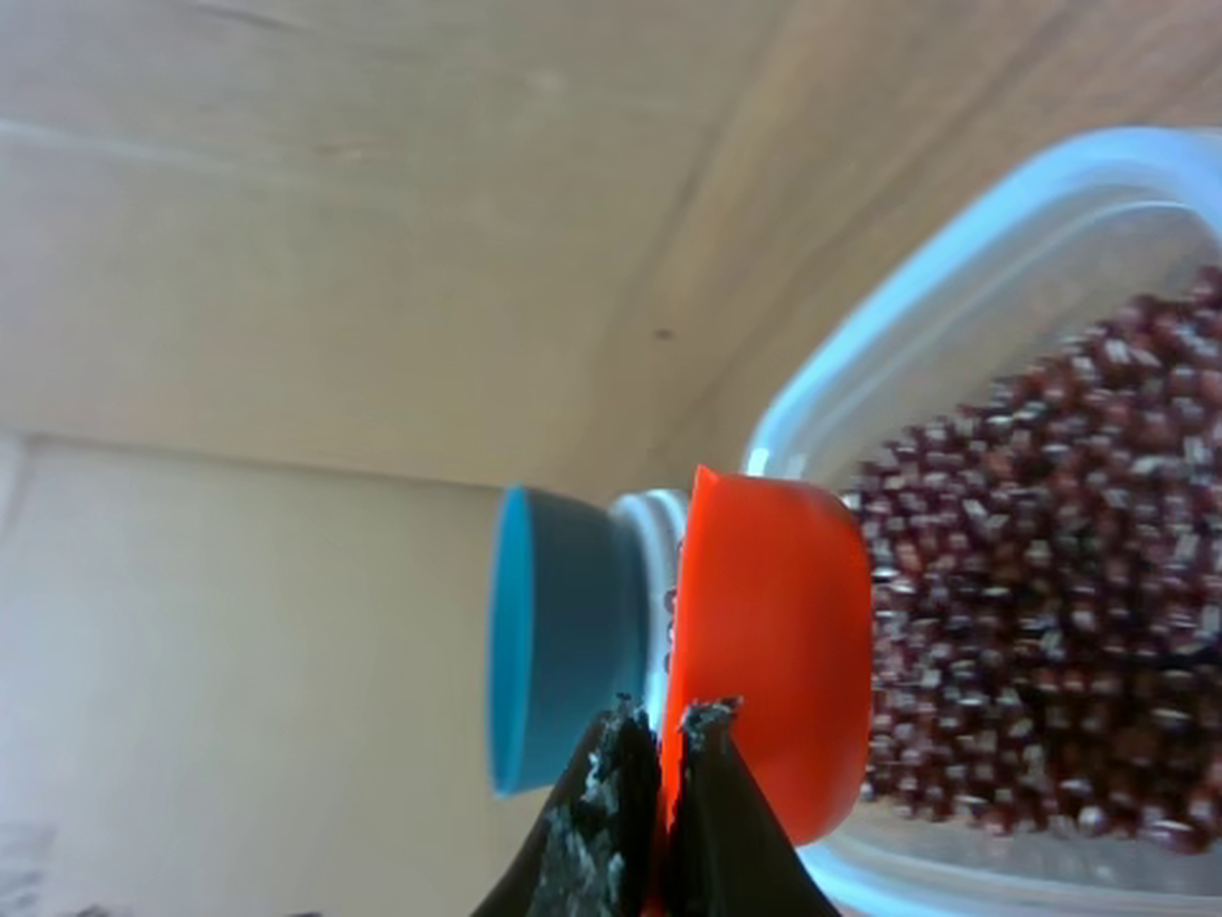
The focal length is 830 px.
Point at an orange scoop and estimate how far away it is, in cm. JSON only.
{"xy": [770, 650], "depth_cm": 11.5}
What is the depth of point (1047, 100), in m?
0.234
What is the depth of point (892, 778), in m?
0.196
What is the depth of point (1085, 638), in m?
0.167
